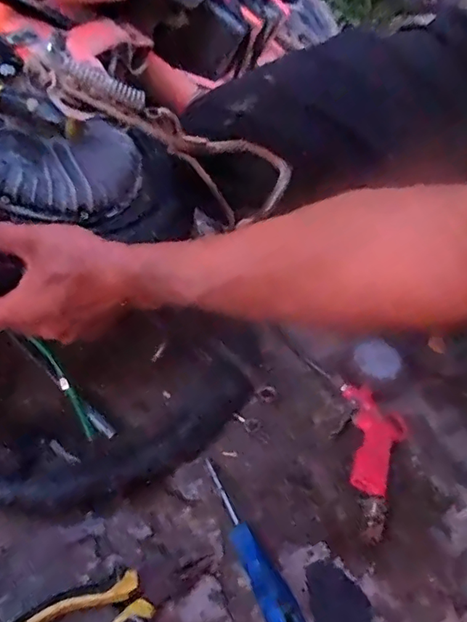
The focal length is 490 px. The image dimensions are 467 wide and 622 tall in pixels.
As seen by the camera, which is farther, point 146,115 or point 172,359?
point 172,359

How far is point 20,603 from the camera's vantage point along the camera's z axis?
14.46 inches

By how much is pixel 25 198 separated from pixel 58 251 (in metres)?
0.08

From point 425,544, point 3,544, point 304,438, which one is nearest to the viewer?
point 3,544

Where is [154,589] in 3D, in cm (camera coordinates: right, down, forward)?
(-6.5, 23.3, 38.7)

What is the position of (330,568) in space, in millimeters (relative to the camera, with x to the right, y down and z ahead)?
(86, 229, 422)

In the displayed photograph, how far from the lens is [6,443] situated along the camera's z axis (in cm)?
45.6

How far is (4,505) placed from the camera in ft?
1.38

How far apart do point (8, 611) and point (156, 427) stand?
20.6cm

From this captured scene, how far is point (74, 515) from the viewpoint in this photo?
42.8 cm

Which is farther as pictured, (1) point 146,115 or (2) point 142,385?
(2) point 142,385

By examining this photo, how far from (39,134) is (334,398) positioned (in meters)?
0.40

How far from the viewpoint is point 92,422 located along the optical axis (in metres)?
0.49

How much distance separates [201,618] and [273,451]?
0.18m

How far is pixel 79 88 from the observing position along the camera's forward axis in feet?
1.38

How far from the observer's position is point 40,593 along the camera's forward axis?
1.233 ft

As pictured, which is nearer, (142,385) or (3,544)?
(3,544)

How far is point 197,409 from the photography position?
51.7cm

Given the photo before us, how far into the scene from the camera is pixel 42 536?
40.9 cm

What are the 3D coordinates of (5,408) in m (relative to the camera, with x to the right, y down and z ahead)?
(-0.229, 0.098, 0.474)

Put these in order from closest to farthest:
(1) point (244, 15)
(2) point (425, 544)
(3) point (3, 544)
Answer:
(3) point (3, 544)
(2) point (425, 544)
(1) point (244, 15)

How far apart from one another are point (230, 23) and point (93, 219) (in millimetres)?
493

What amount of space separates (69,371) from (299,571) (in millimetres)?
298
